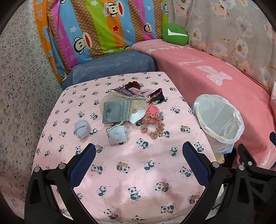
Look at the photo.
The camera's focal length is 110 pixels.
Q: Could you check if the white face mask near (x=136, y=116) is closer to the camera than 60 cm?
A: yep
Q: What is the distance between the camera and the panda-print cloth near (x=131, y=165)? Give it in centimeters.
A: 26.2 cm
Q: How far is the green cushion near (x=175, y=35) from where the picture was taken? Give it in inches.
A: 40.2 in
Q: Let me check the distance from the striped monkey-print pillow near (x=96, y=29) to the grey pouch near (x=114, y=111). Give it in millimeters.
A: 912 mm
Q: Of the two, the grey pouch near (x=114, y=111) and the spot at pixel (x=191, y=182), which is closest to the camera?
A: the spot at pixel (x=191, y=182)
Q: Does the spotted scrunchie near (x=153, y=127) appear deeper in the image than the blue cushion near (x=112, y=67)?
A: nope
